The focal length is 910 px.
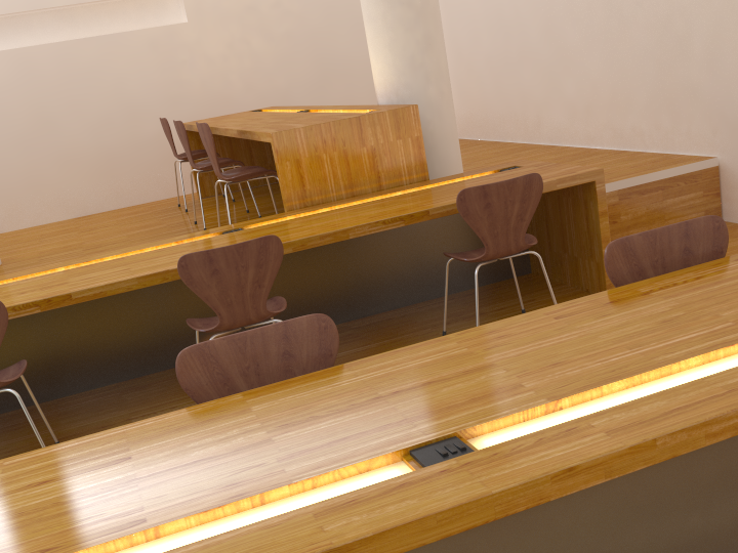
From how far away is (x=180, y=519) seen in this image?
145 cm

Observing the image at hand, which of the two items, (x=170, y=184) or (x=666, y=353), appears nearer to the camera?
(x=666, y=353)

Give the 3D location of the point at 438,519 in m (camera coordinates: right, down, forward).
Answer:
(0.10, 0.36, 1.33)

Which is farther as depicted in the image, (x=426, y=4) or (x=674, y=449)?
(x=426, y=4)

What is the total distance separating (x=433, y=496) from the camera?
138cm

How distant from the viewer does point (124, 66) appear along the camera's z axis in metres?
7.56

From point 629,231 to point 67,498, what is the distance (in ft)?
13.3

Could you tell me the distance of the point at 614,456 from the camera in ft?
4.66

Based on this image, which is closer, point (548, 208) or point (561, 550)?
point (561, 550)

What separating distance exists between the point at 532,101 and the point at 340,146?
3.04 metres

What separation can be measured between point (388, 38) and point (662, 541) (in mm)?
3890

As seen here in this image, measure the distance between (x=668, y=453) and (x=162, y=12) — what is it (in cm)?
716

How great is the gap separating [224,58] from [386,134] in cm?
369

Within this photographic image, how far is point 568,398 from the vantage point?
1657 millimetres

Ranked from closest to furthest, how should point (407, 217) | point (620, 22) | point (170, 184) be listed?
point (407, 217), point (620, 22), point (170, 184)

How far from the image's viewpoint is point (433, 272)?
468 cm

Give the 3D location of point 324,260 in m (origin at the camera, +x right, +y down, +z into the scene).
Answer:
(-0.22, -0.08, 4.48)

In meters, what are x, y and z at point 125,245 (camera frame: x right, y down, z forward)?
(-1.53, -0.19, 5.77)

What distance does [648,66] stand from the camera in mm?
5617

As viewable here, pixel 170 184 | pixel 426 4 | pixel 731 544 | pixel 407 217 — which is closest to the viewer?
pixel 731 544

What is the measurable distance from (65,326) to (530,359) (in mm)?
2837

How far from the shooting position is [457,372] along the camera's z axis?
1.88 m

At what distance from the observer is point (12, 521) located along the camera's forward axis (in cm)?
156
